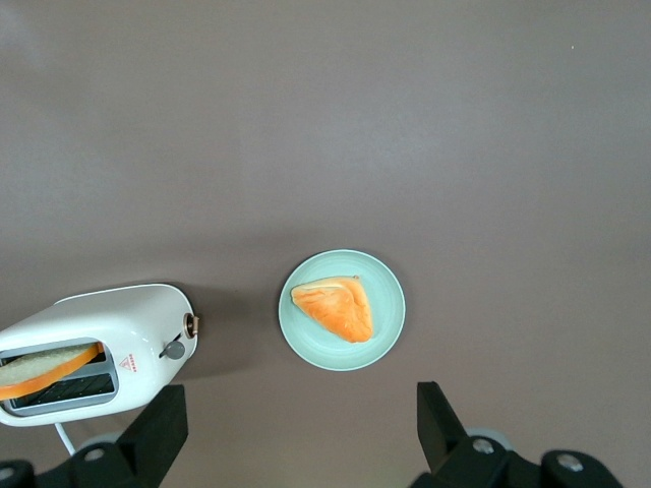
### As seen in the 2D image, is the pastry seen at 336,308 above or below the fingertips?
In the 2D image, the pastry seen at 336,308 is above the fingertips.

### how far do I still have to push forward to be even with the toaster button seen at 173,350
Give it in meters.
0.332 meters from the fingertips.

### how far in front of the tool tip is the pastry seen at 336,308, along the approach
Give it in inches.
16.9 inches or so.

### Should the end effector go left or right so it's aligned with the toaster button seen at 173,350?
Easy: left.

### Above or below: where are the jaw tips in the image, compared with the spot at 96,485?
The jaw tips appear above the spot at 96,485 in the image.

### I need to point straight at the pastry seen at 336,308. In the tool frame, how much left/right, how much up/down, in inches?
Move the gripper 0.7 inches right and 3.9 inches down.

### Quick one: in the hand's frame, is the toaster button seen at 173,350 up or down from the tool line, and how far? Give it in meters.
You'd move 0.126 meters down.

